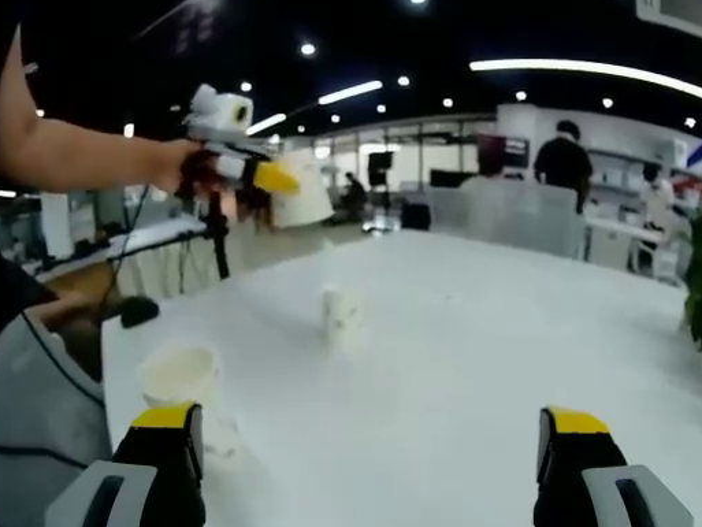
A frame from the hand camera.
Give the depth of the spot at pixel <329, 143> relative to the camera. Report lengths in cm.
586.4
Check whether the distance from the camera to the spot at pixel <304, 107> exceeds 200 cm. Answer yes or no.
Yes
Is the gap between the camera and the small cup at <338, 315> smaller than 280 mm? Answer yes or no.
No
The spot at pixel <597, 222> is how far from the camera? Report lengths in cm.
191.3
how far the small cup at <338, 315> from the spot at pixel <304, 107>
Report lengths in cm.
571.3
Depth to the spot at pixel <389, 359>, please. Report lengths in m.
0.369
